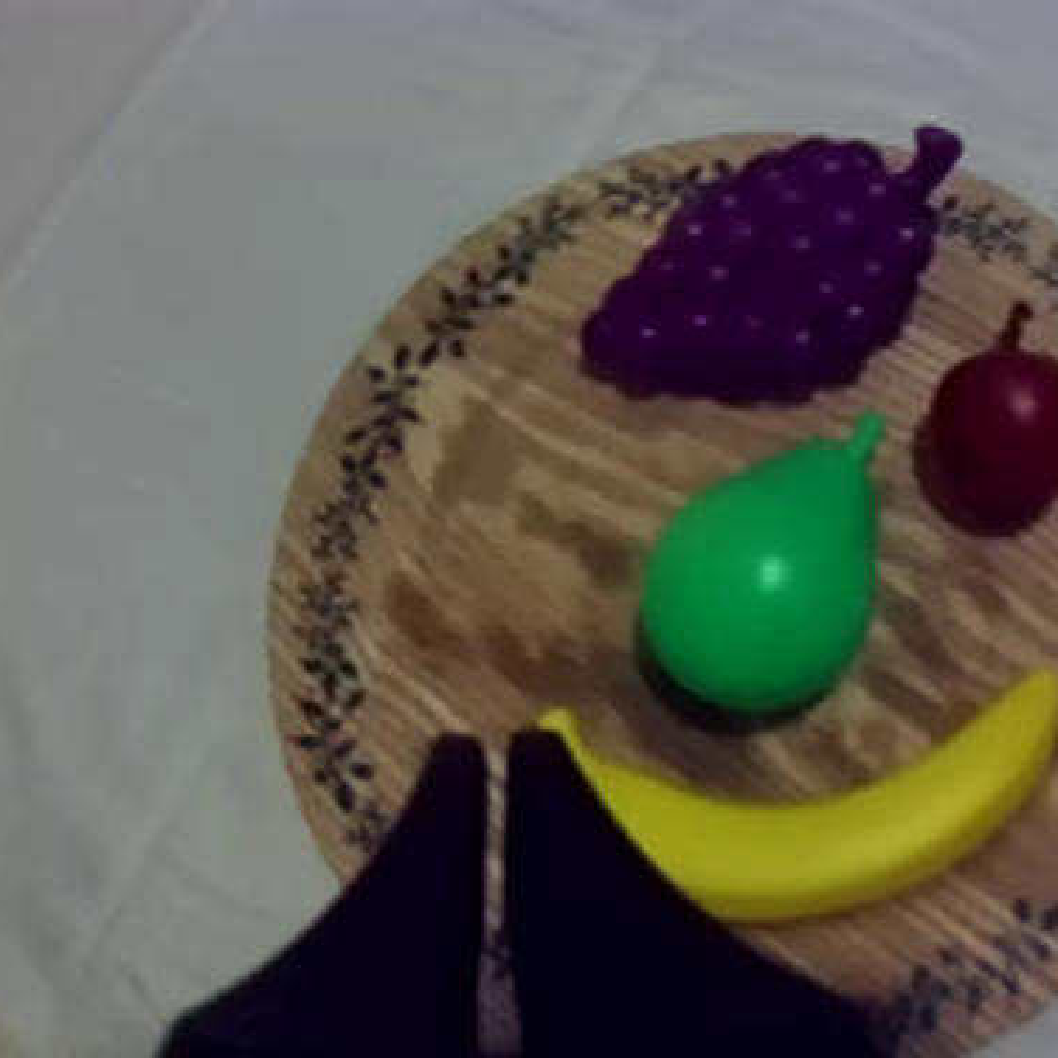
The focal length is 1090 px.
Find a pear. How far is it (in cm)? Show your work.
Location: (761, 572)
Edge pixels: (752, 719), (765, 461)
Apparent size = √((765 - 752)² + (719 - 461)²) = 258 px
Actual size ≈ 7.2 cm
Depth = focal length · actual size / apparent size = 1090 · 7.2 / 258 = 30.4 cm
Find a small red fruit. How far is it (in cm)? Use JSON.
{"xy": [1008, 417], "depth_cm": 28.7}
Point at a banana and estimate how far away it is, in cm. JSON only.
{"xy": [806, 856], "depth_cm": 27.5}
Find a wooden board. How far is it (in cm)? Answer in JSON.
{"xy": [491, 482], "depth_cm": 37.5}
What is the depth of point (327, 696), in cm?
35.9
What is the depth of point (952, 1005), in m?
0.274
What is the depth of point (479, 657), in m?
0.356
